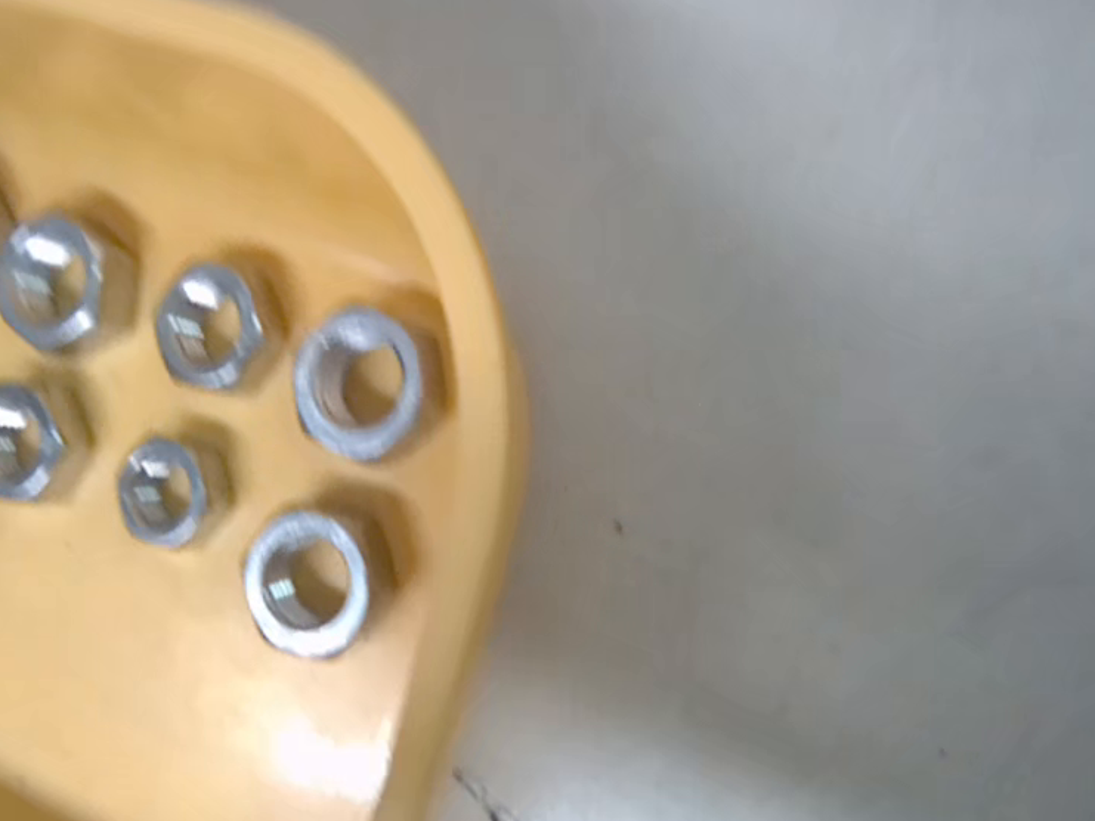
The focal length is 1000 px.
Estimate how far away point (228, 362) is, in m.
0.19
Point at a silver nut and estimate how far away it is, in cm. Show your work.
Location: (65, 268)
Edges: (35, 218), (87, 339)
Apparent size = sqrt((87 - 35)^2 + (339 - 218)^2) = 132 px
Actual size ≈ 2.5 cm
Depth = focal length * actual size / apparent size = 1000 * 2.5 / 132 = 18.9 cm
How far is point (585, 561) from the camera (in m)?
0.17
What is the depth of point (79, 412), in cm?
20.6
